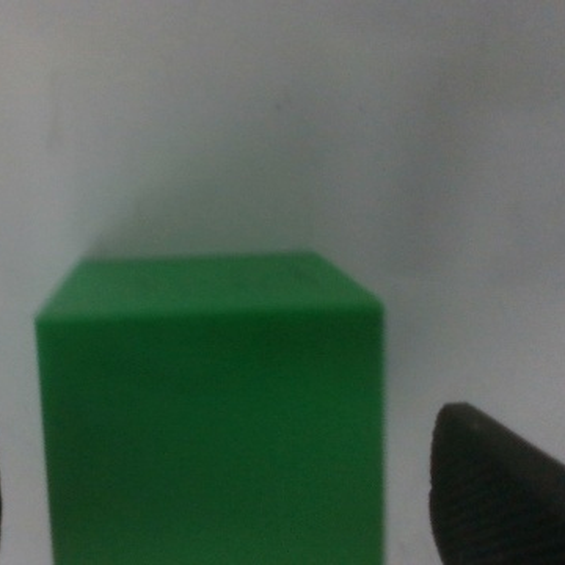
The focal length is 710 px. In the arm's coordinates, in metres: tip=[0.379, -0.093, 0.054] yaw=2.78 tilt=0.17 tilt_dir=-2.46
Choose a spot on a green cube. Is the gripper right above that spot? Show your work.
Green cube: at (212, 352)
Going straight down, the gripper lands at: (213, 468)
Offset right in the picture ≈ 0.000 m
Offset up in the picture ≈ 0.022 m
Picture right, in the arm's axes = (cos(yaw), sin(yaw)) = (cos(2.78), sin(2.78)) = (-0.935, 0.354)
Picture up, in the arm's axes = (-sin(yaw), cos(yaw)) = (-0.354, -0.935)
Move = offset right × picture right + offset up × picture up = 0.000 × (-0.935, 0.354) + 0.022 × (-0.354, -0.935) = (-0.008, -0.021) m
Target = tip + move = (0.379, -0.093) + (-0.008, -0.021) = (0.371, -0.114) m
Length of the move = √((-0.008)² + (-0.021)²) = 0.022 m
Lined up (within 0.02 m)? 0.022 ≥ 0.02, so no
